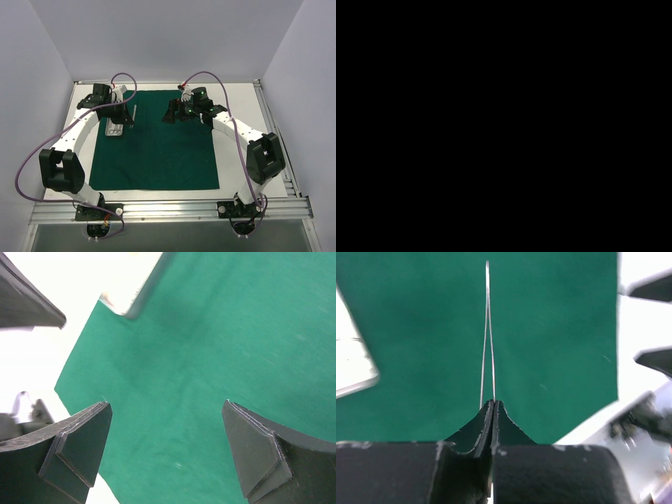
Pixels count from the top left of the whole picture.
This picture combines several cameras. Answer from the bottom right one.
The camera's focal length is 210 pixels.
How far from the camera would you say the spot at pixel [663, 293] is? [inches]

Approximately 8.6 inches.

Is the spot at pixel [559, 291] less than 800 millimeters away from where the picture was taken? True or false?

True.

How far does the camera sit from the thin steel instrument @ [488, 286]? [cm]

Approximately 28.6 centimeters.

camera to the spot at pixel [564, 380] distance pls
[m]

Approximately 0.414 meters.

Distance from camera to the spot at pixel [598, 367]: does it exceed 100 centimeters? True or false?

False.

